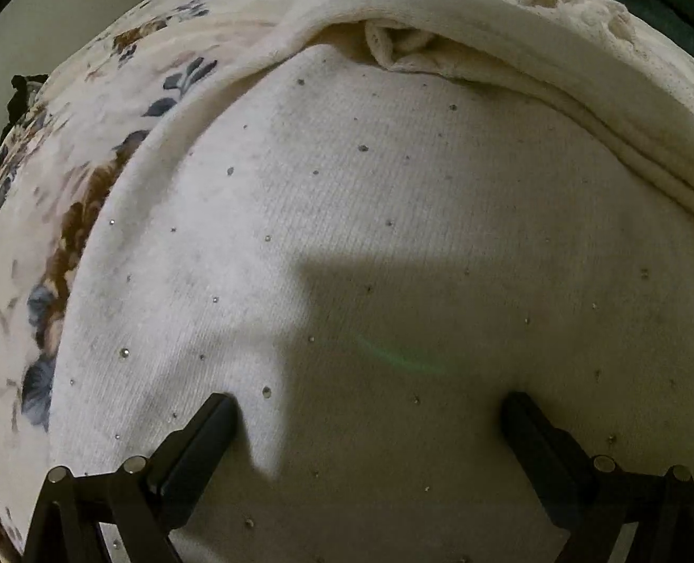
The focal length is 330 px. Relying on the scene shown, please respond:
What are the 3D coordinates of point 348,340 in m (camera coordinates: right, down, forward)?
(0.000, 0.018, 0.099)

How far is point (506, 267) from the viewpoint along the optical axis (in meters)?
0.100

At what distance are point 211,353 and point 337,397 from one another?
0.046 meters

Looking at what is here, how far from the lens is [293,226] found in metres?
0.110

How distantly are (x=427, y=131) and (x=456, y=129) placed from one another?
0.012 metres

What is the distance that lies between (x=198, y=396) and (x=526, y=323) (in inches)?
4.55

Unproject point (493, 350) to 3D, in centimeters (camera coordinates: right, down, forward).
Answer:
(4.7, 2.2, 9.5)

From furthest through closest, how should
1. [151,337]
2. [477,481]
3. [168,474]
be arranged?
[151,337], [477,481], [168,474]

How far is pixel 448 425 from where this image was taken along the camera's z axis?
0.090 m

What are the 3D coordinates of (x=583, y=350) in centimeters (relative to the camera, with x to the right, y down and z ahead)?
(8.3, 2.3, 9.0)

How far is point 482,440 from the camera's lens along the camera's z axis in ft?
0.287

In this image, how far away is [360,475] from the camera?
0.288 ft

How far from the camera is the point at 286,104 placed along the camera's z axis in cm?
12.3

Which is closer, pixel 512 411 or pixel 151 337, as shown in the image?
pixel 512 411

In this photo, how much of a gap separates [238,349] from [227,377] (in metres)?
0.011

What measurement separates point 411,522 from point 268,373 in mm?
68

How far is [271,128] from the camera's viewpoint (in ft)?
0.395

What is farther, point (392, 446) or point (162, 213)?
point (162, 213)

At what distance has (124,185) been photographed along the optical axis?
0.120m

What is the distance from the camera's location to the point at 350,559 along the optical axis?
7.7 centimetres

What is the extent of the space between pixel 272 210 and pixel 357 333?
53 mm

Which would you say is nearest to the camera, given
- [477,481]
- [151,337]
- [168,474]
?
[168,474]

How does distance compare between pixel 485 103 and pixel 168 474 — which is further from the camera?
pixel 485 103
